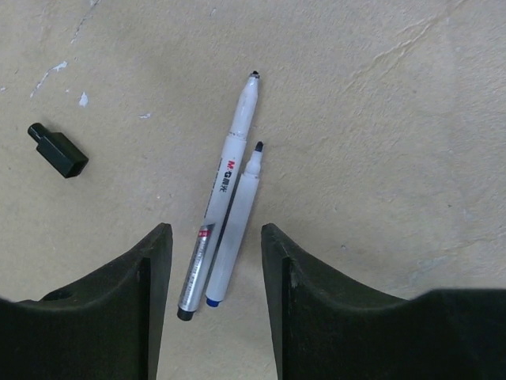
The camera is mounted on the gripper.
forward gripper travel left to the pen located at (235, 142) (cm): 3.7
